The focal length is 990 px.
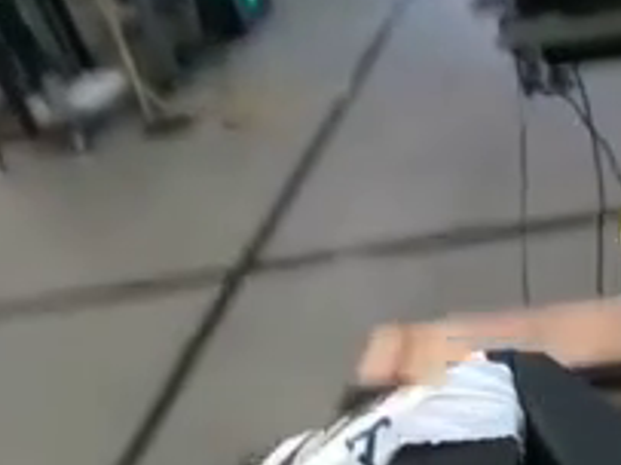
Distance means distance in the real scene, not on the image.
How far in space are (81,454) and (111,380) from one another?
0.870ft

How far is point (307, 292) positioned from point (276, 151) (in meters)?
0.910

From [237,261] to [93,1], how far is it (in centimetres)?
177.7

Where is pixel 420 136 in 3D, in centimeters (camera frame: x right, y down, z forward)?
(35.6, -30.8, 314.3)

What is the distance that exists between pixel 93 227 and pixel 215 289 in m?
0.796

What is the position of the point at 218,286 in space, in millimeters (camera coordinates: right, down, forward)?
(-251, 150, 2840)

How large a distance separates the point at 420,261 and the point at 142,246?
3.445ft

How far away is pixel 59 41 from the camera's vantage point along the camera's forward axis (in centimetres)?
423.2

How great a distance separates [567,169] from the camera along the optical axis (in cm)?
267.5

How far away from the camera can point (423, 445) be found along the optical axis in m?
0.082

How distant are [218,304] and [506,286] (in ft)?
2.727

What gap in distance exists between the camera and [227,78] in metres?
4.263

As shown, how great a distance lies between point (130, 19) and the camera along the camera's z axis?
14.219ft

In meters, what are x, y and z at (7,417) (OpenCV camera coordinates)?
(-0.781, 0.481, 2.673)

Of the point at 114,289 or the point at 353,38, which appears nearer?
the point at 114,289

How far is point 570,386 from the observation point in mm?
94

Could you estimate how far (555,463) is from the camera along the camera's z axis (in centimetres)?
7.9

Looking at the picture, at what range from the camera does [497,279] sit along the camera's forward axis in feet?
7.797

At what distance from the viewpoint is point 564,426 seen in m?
0.084
